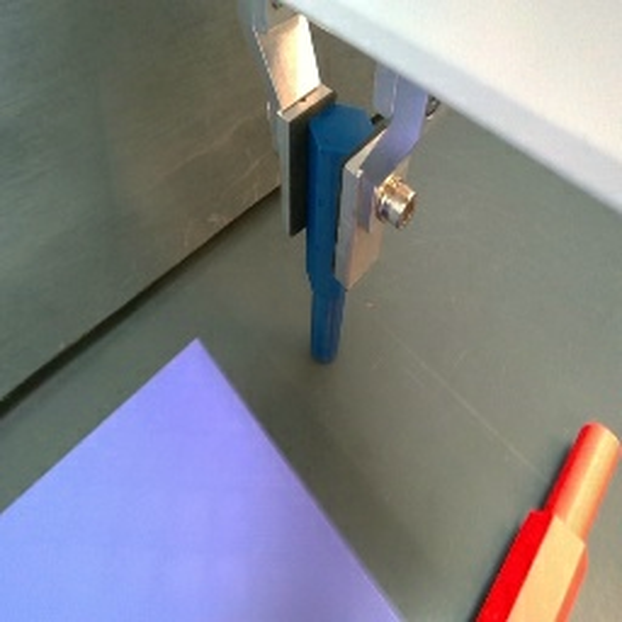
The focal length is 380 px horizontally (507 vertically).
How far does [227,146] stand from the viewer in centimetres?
23.8

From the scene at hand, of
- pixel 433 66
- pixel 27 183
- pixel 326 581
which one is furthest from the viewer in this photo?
pixel 27 183

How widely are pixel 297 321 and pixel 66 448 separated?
0.402ft

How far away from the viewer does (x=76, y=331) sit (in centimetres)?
19.6

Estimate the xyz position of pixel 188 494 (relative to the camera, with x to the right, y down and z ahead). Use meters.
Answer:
(-0.035, 0.041, 0.114)

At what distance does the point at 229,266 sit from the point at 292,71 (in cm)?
11.7

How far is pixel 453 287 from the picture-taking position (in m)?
0.225

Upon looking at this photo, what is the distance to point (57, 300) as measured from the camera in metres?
0.192

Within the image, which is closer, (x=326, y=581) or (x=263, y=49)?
(x=326, y=581)

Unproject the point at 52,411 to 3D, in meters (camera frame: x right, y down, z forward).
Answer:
(-0.125, 0.037, 0.188)

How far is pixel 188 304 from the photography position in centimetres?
22.0

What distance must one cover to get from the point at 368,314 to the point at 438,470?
7.3 centimetres

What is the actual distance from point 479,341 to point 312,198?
120 millimetres

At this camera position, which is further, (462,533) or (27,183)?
(27,183)

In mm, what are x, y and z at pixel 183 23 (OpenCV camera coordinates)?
(-71, -128, 222)

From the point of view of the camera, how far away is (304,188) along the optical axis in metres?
0.150

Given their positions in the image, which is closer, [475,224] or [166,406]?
[166,406]

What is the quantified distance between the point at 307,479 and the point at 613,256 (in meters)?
0.221

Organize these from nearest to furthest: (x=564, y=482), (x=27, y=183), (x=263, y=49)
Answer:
(x=263, y=49), (x=564, y=482), (x=27, y=183)

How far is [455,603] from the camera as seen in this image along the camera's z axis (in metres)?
0.147

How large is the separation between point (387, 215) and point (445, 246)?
0.443ft

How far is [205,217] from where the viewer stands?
0.757ft

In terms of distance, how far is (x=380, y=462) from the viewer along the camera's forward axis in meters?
0.175
